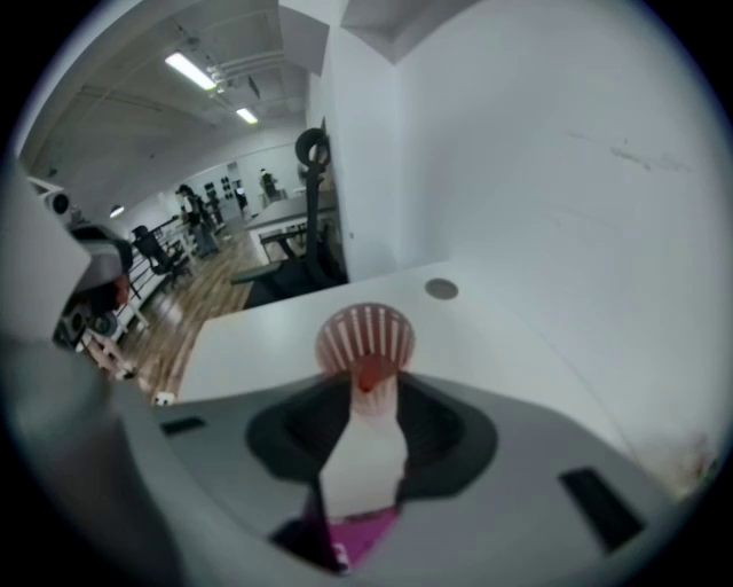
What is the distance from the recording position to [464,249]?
1.178ft

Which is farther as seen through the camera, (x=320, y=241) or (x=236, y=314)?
(x=320, y=241)

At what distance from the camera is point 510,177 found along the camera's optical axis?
0.201 m

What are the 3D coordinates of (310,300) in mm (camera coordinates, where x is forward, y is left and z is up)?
(337, 123, -25)

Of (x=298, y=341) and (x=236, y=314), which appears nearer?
(x=298, y=341)

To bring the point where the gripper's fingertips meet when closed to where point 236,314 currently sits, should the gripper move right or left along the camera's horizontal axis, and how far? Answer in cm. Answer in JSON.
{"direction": "left", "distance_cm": 29.0}

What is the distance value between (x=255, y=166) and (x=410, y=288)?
650.0 cm

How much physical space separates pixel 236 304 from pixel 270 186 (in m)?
4.515

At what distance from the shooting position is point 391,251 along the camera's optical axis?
2.338 ft

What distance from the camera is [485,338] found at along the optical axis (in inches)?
9.31

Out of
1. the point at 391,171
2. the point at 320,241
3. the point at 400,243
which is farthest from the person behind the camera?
the point at 320,241

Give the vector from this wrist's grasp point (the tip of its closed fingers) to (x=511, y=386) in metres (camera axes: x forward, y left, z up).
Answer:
(0.066, -0.193, -0.078)

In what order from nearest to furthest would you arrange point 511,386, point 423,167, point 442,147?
point 511,386 → point 442,147 → point 423,167

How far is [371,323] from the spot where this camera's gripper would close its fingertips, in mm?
50

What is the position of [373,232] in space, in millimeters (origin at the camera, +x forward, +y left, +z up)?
(636, -9, 214)

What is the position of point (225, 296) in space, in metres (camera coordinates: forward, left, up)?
(1.615, 1.673, -0.091)

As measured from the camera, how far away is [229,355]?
0.240 m

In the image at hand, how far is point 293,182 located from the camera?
4.801 metres

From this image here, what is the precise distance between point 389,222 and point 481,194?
1.294 feet

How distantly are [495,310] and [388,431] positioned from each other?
0.270m

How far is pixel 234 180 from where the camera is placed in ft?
13.473

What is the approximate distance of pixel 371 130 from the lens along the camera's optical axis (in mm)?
418

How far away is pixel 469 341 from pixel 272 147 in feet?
21.527

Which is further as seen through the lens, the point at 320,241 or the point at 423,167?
the point at 320,241

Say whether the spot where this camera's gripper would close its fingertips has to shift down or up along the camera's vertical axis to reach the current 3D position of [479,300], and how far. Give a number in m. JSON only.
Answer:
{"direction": "up", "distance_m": 0.029}

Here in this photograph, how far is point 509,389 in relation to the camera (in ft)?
0.560

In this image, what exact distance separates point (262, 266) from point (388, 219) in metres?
0.580
